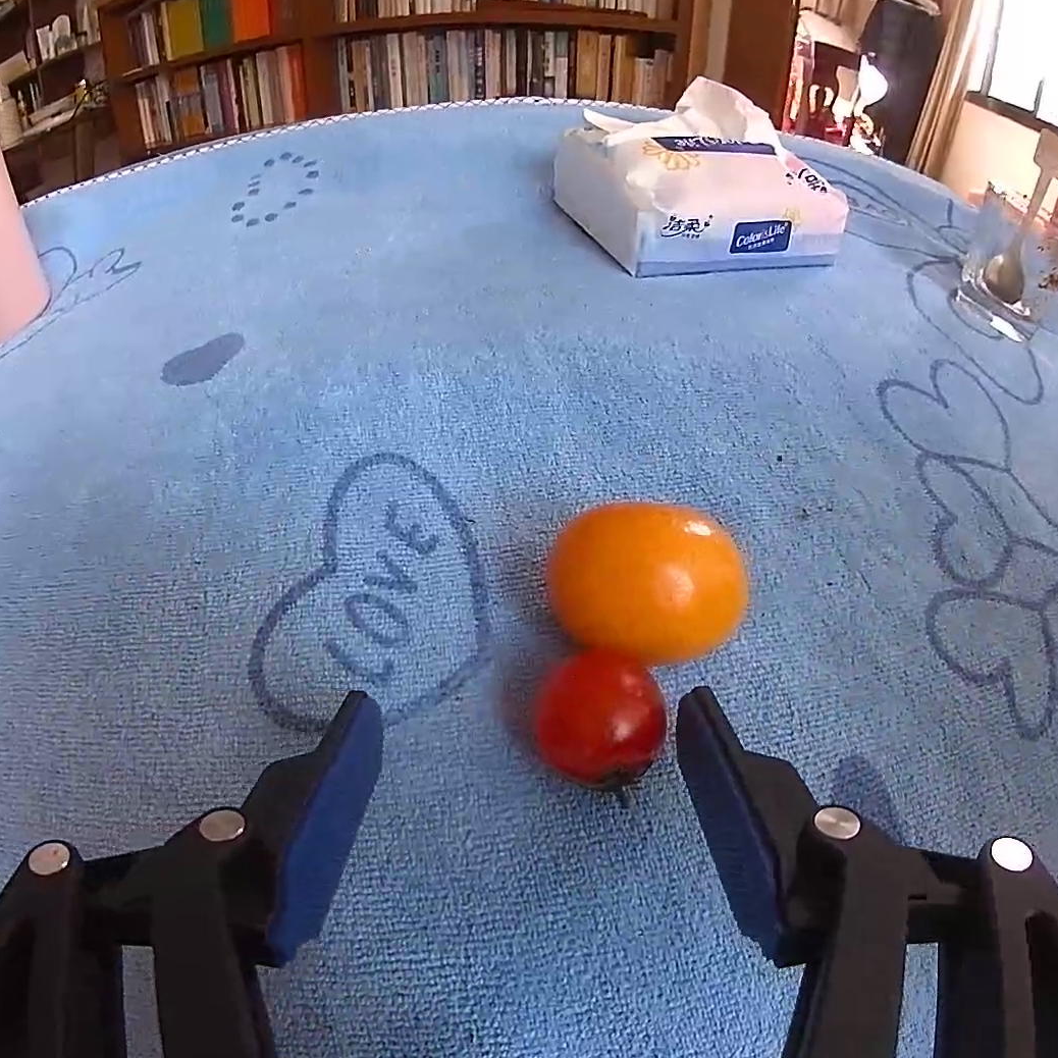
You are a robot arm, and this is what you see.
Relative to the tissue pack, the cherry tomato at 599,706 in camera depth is closer.
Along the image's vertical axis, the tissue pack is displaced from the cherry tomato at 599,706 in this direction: up.
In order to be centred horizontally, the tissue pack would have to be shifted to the left.
